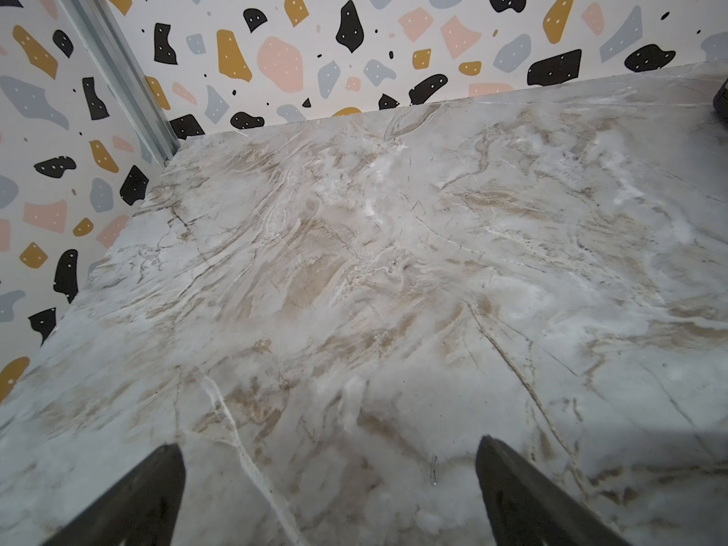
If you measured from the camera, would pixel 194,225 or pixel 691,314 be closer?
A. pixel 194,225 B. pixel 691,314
B

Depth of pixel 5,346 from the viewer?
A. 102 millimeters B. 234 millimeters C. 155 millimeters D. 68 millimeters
B

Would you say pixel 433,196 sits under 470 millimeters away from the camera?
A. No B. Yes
B

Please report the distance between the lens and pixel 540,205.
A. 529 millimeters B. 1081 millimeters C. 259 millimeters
C

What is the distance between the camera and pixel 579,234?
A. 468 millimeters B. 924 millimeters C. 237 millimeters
C

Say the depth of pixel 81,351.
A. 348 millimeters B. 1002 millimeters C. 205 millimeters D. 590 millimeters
C

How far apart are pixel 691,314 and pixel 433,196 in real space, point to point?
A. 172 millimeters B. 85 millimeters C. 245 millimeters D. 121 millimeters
A

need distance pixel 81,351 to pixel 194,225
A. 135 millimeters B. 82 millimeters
A

